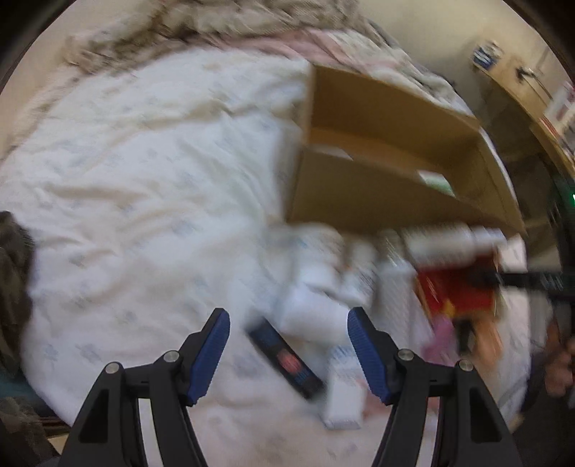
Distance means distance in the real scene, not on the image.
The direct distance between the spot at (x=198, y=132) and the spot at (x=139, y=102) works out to 9 inches.
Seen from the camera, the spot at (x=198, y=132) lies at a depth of 10 inches.
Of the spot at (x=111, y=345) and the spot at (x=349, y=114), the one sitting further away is the spot at (x=349, y=114).
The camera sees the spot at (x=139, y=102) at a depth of 11 inches.
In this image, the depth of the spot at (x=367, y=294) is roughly 7 inches.
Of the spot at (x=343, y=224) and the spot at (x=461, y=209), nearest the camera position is the spot at (x=461, y=209).
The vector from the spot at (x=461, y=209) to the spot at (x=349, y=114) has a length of 8 inches.
